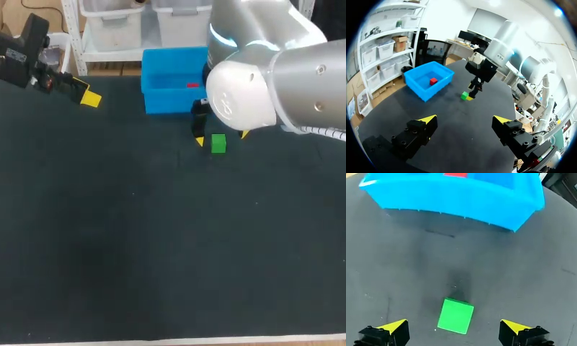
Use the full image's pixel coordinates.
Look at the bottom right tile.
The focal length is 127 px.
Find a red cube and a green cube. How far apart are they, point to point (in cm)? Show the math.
Red cube: pixel (456, 173), depth ~ 13.0 cm
Green cube: pixel (456, 316), depth ~ 11.4 cm
Difference in the image plane ~ 18.0 cm
Depth difference = 13.0 - 11.4 = 1.6 cm
Distance = sqrt(difference in the image plane**2 + depth difference**2) = sqrt(18.0**2 + 1.6**2) = 18.1 cm
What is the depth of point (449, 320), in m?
0.114
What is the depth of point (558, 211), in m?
0.159
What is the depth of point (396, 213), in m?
0.156
